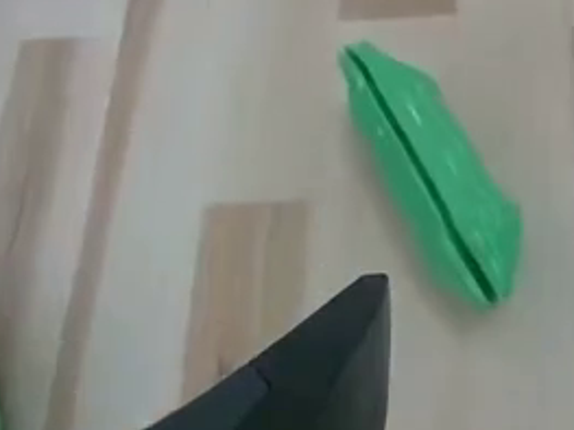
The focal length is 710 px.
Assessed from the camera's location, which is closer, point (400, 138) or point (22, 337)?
point (400, 138)

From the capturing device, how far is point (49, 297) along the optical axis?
0.27m

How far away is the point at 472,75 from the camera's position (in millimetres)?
251

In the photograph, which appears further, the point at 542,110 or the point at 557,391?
the point at 542,110

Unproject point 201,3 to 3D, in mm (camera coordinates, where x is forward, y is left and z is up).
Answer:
(295, 33, 85)

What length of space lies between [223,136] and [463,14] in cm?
10.1

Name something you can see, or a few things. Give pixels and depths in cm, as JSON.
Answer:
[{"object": "pea pod", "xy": [433, 175], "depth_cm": 21.2}]

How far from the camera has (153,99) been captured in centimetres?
28.5

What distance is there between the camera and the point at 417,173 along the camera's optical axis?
0.21m

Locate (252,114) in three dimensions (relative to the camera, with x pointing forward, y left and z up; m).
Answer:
(0.271, 0.012, 0.037)

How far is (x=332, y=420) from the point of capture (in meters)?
0.07

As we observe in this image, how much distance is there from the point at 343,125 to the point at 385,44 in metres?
0.04

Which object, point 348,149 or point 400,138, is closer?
point 400,138

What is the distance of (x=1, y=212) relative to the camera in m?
0.28

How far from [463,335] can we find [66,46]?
19.6cm

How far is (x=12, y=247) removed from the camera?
0.28 meters

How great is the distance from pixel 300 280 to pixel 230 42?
10.2cm

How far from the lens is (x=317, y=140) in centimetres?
25.9
